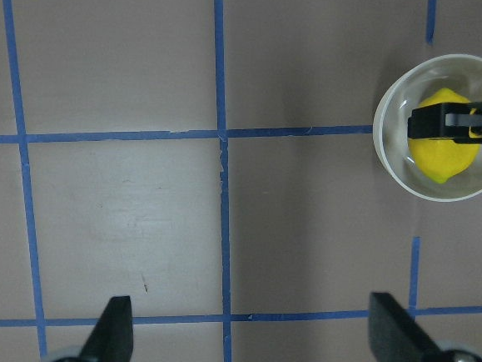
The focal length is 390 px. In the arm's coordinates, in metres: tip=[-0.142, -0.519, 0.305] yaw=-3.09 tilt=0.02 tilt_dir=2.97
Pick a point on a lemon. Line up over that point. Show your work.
Lemon: pixel (440, 158)
Spot straight below the gripper: (226, 180)
Offset right in the picture ≈ 0.227 m
Offset up in the picture ≈ 0.028 m
Picture right, in the arm's axes = (cos(yaw), sin(yaw)) = (cos(-3.09), sin(-3.09)) = (-0.999, -0.052)
Picture up, in the arm's axes = (-sin(yaw), cos(yaw)) = (0.052, -0.999)
Move = offset right · picture right + offset up · picture up = 0.227 · (-0.999, -0.052) + 0.028 · (0.052, -0.999) = (-0.225, -0.040) m
New position = tip + move = (-0.142, -0.519) + (-0.225, -0.040) = (-0.367, -0.559) m
Distance to move = √((-0.225)² + (-0.040)²) = 0.229 m
Lined up already (within 0.02 m)? 0.229 ≥ 0.02, so no
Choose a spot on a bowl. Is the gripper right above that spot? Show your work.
Bowl: pixel (454, 72)
Spot straight below the gripper: (226, 180)
Offset right in the picture ≈ 0.245 m
Offset up in the picture ≈ 0.119 m
Picture right, in the arm's axes = (cos(yaw), sin(yaw)) = (cos(-3.09), sin(-3.09)) = (-0.999, -0.052)
Picture up, in the arm's axes = (-sin(yaw), cos(yaw)) = (0.052, -0.999)
Move = offset right · picture right + offset up · picture up = 0.245 · (-0.999, -0.052) + 0.119 · (0.052, -0.999) = (-0.239, -0.132) m
New position = tip + move = (-0.142, -0.519) + (-0.239, -0.132) = (-0.381, -0.651) m
Distance to move = √((-0.239)² + (-0.132)²) = 0.273 m
Lined up (within 0.02 m)? 0.273 ≥ 0.02, so no
